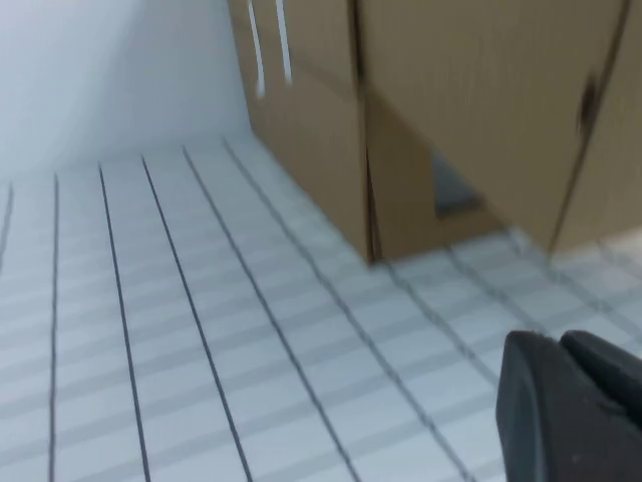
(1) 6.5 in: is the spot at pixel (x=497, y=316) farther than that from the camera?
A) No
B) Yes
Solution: B)
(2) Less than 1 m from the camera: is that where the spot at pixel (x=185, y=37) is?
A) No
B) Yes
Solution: B)
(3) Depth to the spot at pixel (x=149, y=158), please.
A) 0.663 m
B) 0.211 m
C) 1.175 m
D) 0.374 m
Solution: A)
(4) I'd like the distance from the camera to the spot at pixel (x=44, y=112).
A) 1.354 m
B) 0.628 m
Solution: B)
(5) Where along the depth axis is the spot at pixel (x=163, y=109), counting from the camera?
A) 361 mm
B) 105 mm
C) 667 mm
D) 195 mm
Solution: C)
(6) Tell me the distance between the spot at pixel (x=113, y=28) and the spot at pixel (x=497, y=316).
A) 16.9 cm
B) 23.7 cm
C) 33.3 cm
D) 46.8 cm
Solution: D)
